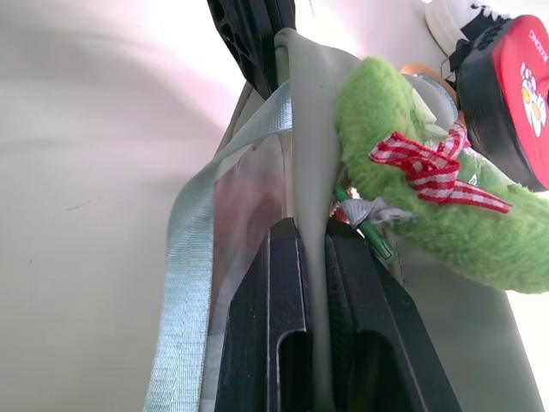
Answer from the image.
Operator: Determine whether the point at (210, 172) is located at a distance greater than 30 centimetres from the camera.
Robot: No.
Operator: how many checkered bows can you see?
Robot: Just one.
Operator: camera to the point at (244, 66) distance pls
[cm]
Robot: Approximately 13.4 centimetres.
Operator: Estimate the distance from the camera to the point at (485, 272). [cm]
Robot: Approximately 7.4 centimetres.
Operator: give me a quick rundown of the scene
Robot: Black gripper jaws are at the bottom, on either side of the edge of a soft grey item, with a pale blue strap to the left. On the right there are a fuzzy green item and a round red-and-black one with a flower design. Everything is on or over a plain whitish surface.
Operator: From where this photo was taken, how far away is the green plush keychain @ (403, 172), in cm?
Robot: Approximately 8.1 centimetres.
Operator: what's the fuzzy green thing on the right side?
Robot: It's a green plush toy.
